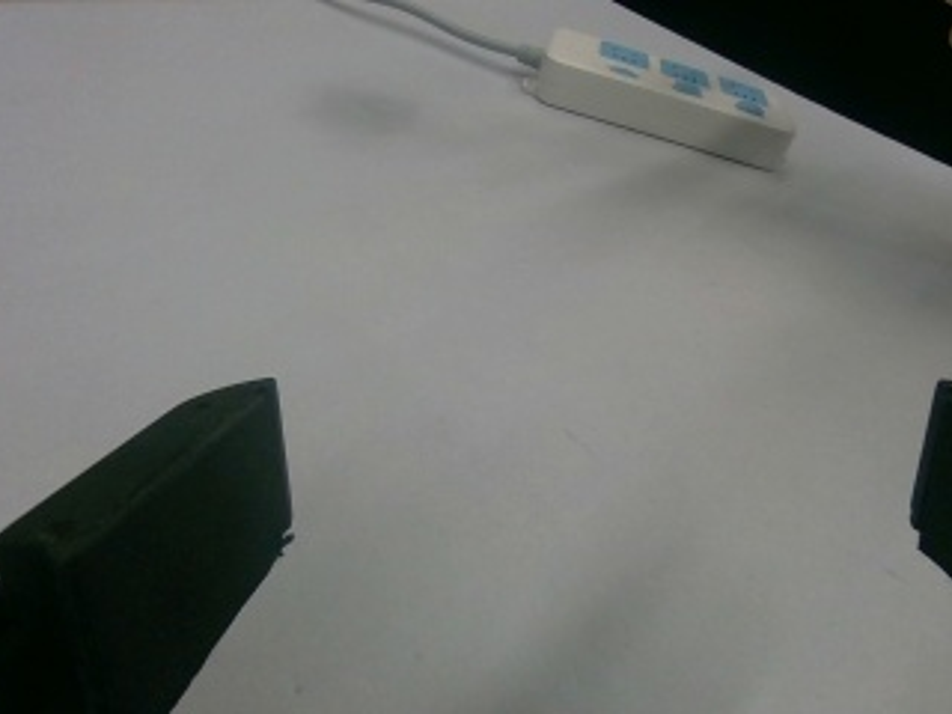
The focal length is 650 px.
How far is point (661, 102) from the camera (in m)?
0.398
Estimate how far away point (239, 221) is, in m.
0.251
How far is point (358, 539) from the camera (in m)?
0.170
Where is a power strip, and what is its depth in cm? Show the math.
Location: (599, 78)
Endpoints: (543, 61), (794, 137)
Span in the image = √((794 - 543)² + (137 - 61)²) = 262 px
Real span ≈ 16.4 cm
Distance from the camera = focal length × real span / span in the image = 650 × 16.4 / 262 = 40.7 cm
